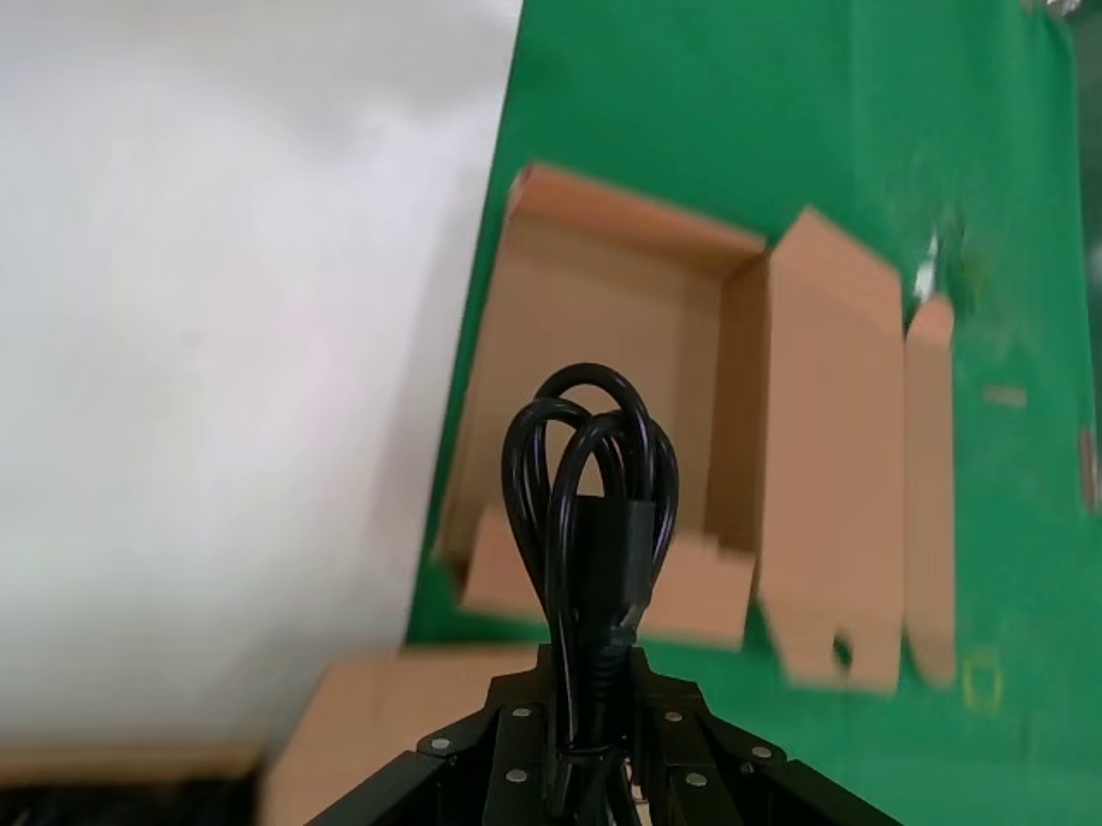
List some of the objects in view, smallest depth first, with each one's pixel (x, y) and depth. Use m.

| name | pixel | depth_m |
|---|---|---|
| open cardboard box | [40, 780] | 0.266 |
| brown cardboard box | [365, 711] | 0.326 |
| open cardboard box | [775, 379] | 0.442 |
| brown cardboard box | [584, 271] | 0.468 |

